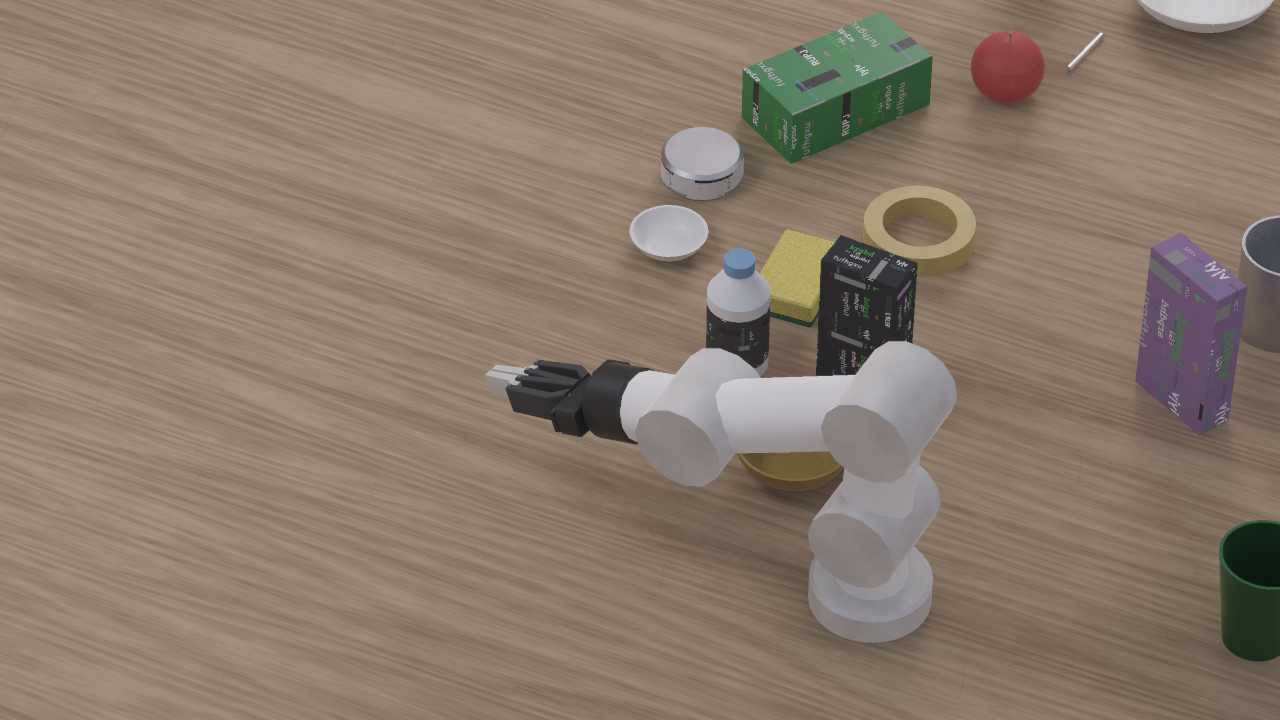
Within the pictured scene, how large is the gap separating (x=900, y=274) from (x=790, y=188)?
38.6cm

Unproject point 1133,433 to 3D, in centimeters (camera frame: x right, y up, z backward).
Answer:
(47.5, -7.1, -379.1)

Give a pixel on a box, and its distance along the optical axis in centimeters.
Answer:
(862, 304), 371.9 centimeters

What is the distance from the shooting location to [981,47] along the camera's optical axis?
413.1 cm

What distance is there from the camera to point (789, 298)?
3891 millimetres

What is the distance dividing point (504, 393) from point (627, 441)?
166 mm

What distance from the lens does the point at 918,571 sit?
360.7 centimetres

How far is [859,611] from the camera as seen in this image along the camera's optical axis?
3570 millimetres

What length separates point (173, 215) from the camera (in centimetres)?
402.5

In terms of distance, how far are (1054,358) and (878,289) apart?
26.1 cm

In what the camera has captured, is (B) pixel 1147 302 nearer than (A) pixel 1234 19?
Yes

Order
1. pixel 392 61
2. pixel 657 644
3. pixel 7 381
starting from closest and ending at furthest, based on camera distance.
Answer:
pixel 657 644 < pixel 7 381 < pixel 392 61

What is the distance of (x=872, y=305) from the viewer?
371.3 centimetres

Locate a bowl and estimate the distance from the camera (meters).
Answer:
(668,232), 4.000 meters

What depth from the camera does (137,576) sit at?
3.649 meters

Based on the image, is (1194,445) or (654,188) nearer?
(1194,445)

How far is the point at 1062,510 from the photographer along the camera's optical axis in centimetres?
371.4

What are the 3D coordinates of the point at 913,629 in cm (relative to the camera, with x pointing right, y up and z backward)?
(25.0, -24.6, -359.3)

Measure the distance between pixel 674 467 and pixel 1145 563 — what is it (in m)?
0.468
